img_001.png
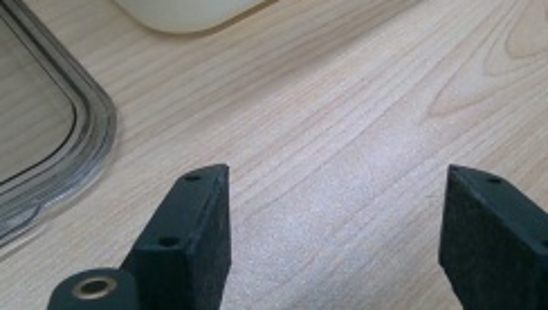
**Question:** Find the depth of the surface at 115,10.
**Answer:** 207 millimeters

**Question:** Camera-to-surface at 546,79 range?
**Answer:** 172 millimeters

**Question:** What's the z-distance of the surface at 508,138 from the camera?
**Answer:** 155 millimeters

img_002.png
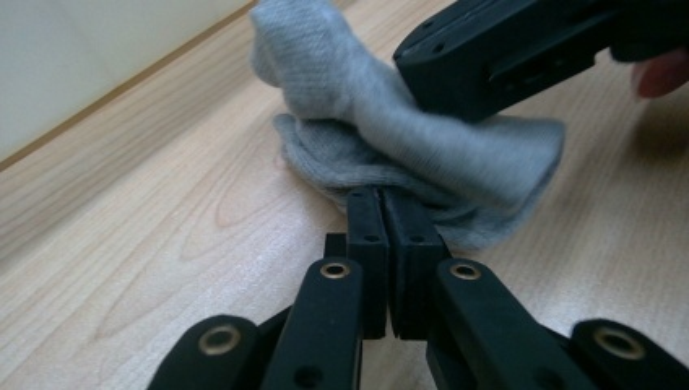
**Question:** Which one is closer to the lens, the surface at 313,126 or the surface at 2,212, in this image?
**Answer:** the surface at 313,126

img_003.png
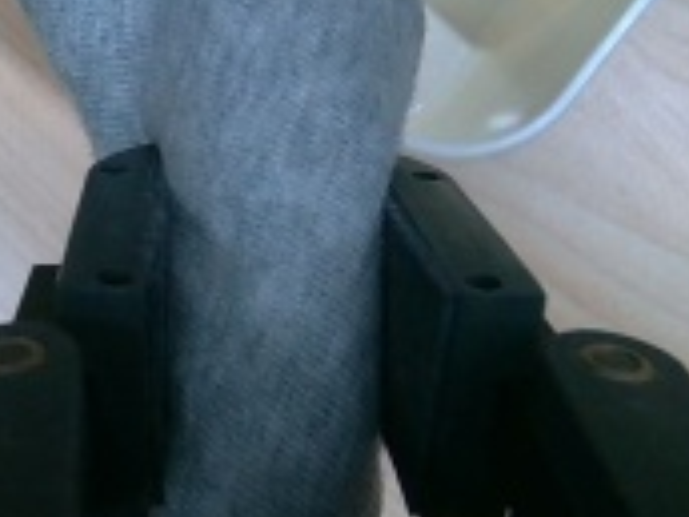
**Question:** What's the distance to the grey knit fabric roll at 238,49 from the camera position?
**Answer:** 86 millimeters

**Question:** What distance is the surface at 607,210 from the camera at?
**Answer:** 251 millimeters

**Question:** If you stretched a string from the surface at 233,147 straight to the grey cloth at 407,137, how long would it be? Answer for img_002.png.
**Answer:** 80 millimeters

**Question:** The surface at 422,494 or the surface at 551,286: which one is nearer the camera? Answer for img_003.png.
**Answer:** the surface at 422,494

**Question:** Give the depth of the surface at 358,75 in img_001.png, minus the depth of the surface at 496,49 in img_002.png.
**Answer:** 102 millimeters

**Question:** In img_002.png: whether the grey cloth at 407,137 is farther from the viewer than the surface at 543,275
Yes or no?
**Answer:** no

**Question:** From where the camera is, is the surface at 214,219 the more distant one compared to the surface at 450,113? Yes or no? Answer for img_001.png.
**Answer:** no

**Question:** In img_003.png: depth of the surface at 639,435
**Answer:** 67 millimeters

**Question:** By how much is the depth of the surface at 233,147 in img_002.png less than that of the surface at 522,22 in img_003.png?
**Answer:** 101 millimeters

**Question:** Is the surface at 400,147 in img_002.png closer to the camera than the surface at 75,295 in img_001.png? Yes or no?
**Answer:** no

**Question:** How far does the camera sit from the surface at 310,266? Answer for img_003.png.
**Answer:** 86 millimeters

